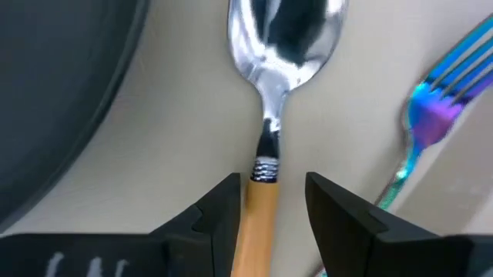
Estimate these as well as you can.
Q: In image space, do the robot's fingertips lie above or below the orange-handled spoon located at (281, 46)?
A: The robot's fingertips appear below the orange-handled spoon located at (281, 46) in the picture.
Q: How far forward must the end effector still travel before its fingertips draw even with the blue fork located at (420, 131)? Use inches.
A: Approximately 0.4 in.
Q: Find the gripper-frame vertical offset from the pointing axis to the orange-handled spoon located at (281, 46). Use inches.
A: The up/down offset of the orange-handled spoon located at (281, 46) from the tool axis, in the end effector's frame, is 2.2 in up.
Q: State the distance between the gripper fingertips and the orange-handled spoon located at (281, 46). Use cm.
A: The fingertips are 5.7 cm from the orange-handled spoon located at (281, 46).
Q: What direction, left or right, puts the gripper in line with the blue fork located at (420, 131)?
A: Going by the photo, right.
